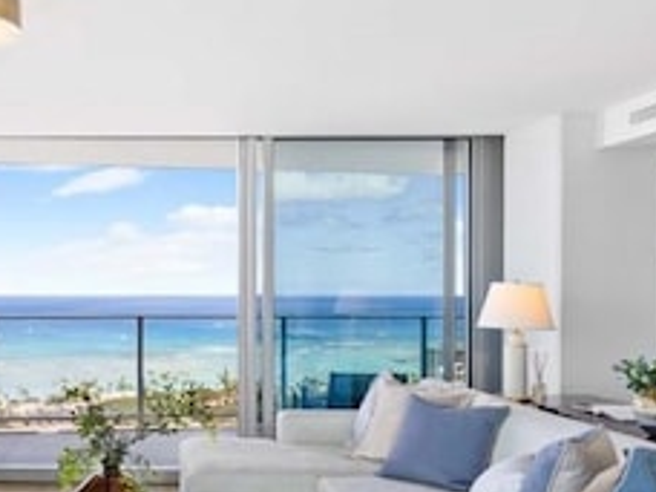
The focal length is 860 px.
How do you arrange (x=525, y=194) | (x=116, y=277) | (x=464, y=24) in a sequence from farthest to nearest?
1. (x=116, y=277)
2. (x=525, y=194)
3. (x=464, y=24)

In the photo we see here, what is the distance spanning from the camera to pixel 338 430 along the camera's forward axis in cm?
475

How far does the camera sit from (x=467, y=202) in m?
6.32

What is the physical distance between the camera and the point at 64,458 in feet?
9.10

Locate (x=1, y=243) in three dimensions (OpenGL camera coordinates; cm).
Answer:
(-472, 7, -1181)

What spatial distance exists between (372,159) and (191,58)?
2458 millimetres

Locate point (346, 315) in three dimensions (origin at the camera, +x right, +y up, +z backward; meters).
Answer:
(0.08, -0.48, -6.13)

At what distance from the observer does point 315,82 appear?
14.7ft

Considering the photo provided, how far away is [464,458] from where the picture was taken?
3931mm

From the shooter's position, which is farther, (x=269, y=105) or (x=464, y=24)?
(x=269, y=105)

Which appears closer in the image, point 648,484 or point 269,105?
point 648,484

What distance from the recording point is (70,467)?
108 inches

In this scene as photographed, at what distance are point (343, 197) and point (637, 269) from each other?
1.78 m

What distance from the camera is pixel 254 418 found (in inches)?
226

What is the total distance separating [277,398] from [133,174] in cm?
788

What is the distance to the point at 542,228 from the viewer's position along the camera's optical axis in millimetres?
5725

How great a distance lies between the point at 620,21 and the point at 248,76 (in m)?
1.55

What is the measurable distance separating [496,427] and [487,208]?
2.43 meters

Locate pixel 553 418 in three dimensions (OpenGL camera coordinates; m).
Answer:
(0.88, -0.72, -3.86)

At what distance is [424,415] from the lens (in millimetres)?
4118

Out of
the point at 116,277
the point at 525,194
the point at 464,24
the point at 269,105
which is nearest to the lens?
the point at 464,24

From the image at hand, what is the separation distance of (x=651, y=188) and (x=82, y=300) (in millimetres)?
8681
